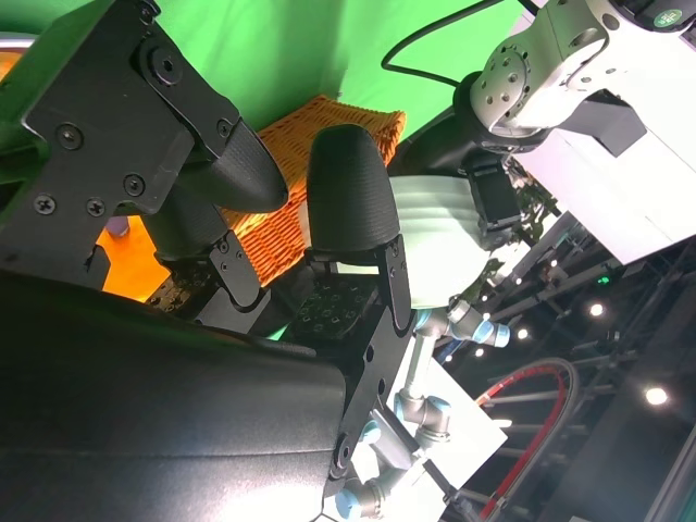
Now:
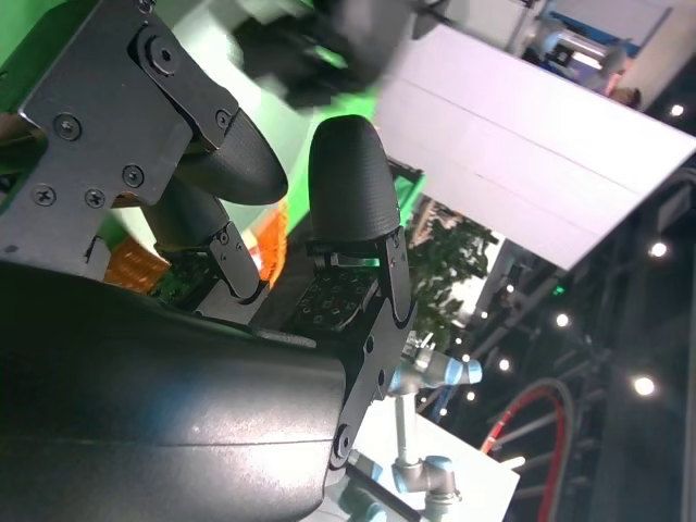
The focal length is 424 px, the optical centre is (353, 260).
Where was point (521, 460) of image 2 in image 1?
[508, 423]
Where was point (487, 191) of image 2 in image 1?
[570, 161]
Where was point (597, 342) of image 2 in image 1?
[625, 341]
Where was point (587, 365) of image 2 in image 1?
[605, 359]
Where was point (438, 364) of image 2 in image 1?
[472, 321]
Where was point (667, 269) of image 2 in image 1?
out of view
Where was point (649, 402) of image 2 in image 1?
[655, 412]
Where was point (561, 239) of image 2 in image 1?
[629, 232]
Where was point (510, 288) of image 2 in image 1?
[554, 263]
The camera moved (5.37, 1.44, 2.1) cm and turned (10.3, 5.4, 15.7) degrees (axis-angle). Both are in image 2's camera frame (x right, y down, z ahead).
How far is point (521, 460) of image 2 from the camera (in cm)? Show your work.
Match in image 1: (508, 423)
Lens distortion: small
With the camera's turn undone = (508, 423) rotated by (-10.3, -5.4, -15.7) degrees = (525, 462)
Parallax in x = 525 - 521 = 4 px, too small to triangulate
Estimated depth ≈ 481.3 cm
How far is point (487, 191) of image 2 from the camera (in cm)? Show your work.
Match in image 1: (570, 161)
Lens distortion: small
With the camera's turn undone = (570, 161) rotated by (-10.3, -5.4, -15.7) degrees = (494, 195)
Parallax in x = 494 - 487 = 7 px, too small to triangulate
Estimated depth ≈ 273.0 cm
